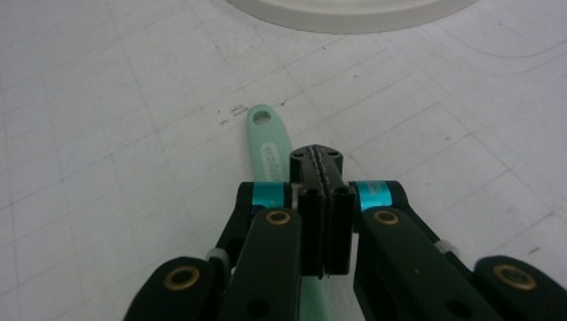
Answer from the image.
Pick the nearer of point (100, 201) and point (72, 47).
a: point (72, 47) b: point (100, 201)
b: point (100, 201)

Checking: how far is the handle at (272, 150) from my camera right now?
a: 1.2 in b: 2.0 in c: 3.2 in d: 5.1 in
d: 5.1 in

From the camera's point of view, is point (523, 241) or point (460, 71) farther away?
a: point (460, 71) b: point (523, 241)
a: point (460, 71)

